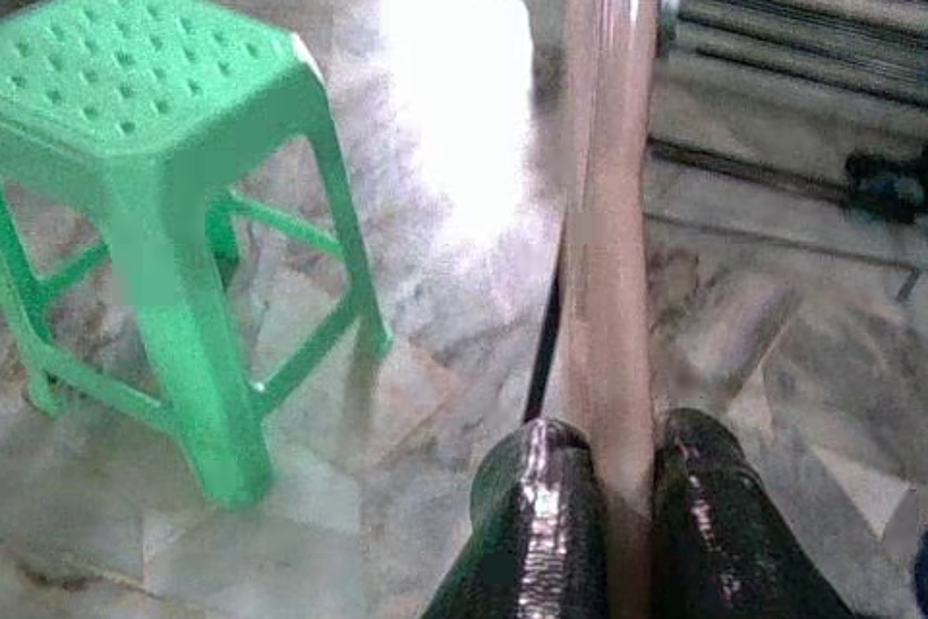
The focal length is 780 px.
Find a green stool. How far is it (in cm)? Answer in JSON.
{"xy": [126, 97], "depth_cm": 63.5}
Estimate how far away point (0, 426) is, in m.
0.908
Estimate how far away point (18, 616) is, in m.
0.791
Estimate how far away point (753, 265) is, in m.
1.245
